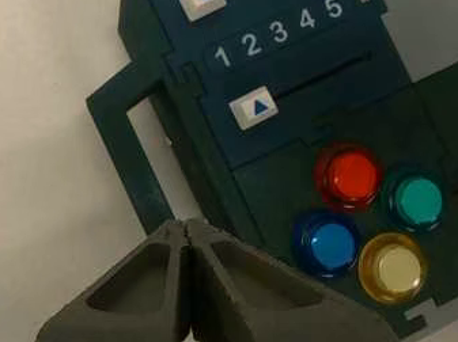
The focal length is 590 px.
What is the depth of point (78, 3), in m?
0.362
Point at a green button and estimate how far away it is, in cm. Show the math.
Location: (417, 198)
Edge pixels: (418, 177), (418, 228)
Apparent size = 228 - 177 = 51 px
True size: about 2.4 cm
Depth = focal length * true size / apparent size = 590 * 2.4 / 51 = 27.8 cm
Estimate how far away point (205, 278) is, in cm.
11.4
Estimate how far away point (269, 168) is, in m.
0.274
